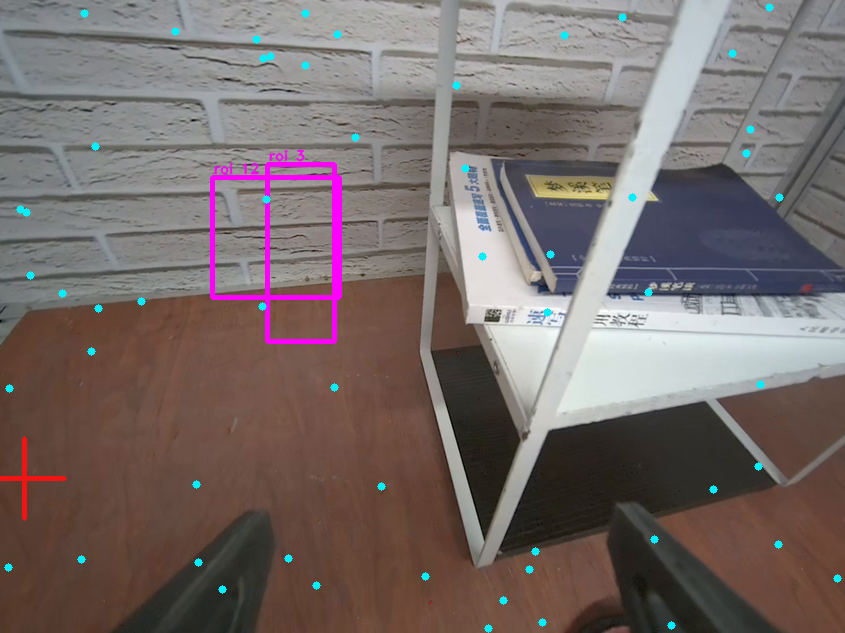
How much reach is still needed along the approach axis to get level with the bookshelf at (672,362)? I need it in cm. 10.1 cm.
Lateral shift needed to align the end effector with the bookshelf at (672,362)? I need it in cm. Right by 11.9 cm.
